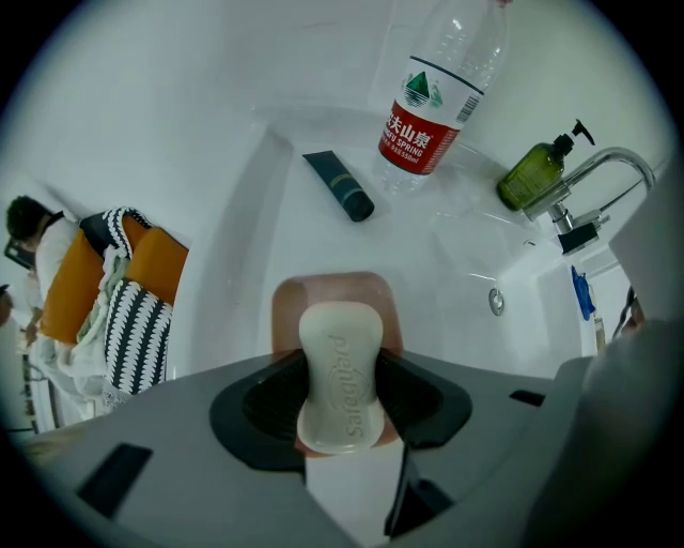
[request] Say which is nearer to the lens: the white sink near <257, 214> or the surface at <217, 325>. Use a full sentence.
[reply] Measured from the camera, the closer of the white sink near <257, 214> and the surface at <217, 325> is the surface at <217, 325>.
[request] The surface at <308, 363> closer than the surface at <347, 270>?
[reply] Yes.
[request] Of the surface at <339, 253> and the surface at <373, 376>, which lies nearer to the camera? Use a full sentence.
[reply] From the camera's viewpoint, the closer of the surface at <339, 253> and the surface at <373, 376> is the surface at <373, 376>.
